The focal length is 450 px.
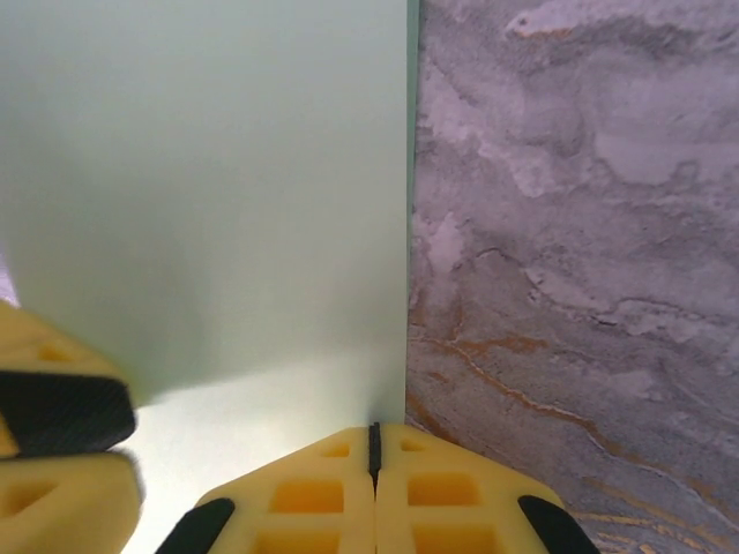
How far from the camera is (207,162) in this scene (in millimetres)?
85

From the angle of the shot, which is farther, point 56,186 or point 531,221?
point 56,186

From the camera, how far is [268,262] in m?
0.087

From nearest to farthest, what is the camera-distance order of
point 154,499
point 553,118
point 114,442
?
point 553,118
point 114,442
point 154,499

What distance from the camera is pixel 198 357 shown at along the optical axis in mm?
99

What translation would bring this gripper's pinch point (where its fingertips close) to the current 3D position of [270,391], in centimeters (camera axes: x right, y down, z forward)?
(-2.3, -1.1, 0.3)

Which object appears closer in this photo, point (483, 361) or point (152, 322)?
point (483, 361)

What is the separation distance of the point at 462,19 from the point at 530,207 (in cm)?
2.9

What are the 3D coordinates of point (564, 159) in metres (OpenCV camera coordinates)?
(0.028, -0.017, 0.064)

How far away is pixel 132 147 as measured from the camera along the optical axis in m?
0.089

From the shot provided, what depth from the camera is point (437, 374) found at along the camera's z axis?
84mm

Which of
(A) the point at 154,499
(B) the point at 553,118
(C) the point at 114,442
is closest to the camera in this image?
(B) the point at 553,118

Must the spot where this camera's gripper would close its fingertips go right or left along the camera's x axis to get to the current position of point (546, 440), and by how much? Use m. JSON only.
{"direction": "right", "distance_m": 0.030}

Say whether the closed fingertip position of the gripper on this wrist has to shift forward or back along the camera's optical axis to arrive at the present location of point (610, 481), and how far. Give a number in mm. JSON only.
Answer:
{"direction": "back", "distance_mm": 18}

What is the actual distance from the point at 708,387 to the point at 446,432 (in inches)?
1.71

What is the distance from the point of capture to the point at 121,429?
8.6cm

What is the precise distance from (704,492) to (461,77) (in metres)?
0.074

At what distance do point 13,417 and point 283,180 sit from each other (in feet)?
0.197

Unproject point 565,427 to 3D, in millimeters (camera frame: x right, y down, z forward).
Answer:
(33, 26, 76)

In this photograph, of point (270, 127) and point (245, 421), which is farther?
point (245, 421)

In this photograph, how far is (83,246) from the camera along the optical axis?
98 mm

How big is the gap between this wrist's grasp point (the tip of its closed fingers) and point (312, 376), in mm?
20

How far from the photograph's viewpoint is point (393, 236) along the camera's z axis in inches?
3.11

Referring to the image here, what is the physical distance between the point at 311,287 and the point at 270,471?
0.033 m

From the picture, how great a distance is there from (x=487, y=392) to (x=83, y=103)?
0.096 meters

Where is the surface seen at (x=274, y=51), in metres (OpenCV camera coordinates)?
(-0.016, -0.038, 0.075)

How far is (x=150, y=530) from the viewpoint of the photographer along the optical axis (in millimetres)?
125
